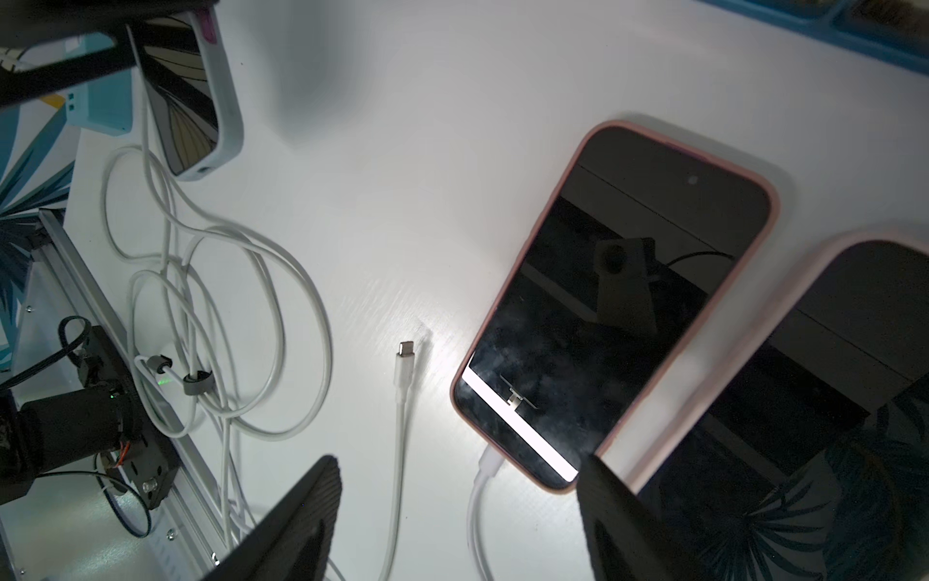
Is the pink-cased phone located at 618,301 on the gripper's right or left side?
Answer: right
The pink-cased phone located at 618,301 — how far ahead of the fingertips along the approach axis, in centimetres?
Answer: approximately 5.9 centimetres
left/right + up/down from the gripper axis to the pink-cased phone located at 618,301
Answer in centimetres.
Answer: 6.7 centimetres to the right, 2.1 centimetres up
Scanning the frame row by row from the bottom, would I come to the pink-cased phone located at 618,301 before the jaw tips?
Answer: no
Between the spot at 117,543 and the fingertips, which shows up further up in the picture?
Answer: the fingertips
